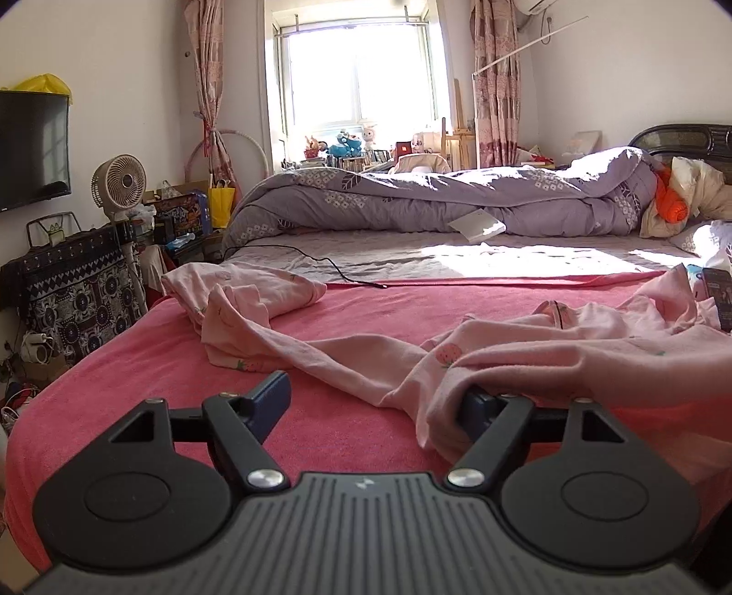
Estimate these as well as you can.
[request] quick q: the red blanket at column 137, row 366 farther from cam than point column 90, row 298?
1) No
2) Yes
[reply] 1
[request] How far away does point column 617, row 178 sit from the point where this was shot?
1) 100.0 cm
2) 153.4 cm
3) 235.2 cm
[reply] 1
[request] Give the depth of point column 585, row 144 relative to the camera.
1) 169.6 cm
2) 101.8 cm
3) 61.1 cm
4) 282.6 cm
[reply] 1
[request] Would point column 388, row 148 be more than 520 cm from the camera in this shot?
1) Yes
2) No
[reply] 2
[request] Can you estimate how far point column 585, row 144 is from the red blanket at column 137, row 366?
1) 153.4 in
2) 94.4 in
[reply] 2
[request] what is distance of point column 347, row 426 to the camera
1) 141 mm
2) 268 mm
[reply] 2
